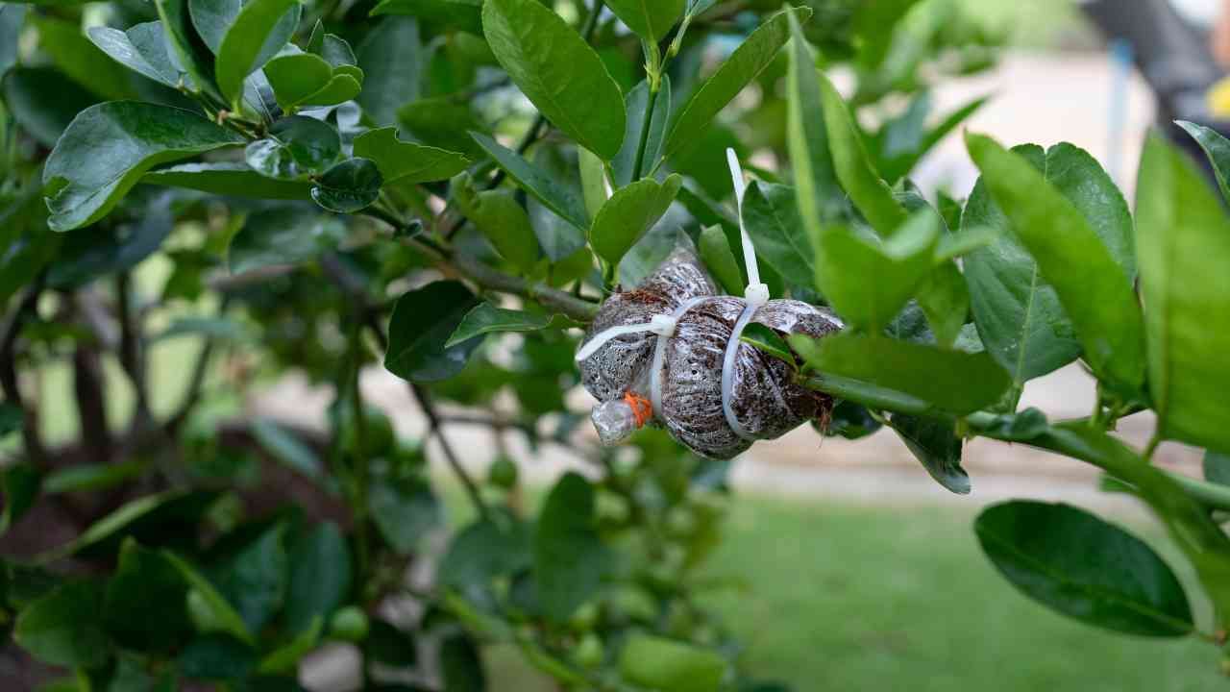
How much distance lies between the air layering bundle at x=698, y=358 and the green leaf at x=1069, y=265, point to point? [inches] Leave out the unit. 5.9
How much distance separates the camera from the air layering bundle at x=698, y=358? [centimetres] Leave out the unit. 62.8
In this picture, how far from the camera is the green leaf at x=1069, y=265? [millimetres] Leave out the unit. 543
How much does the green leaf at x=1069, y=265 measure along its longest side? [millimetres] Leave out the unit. 96
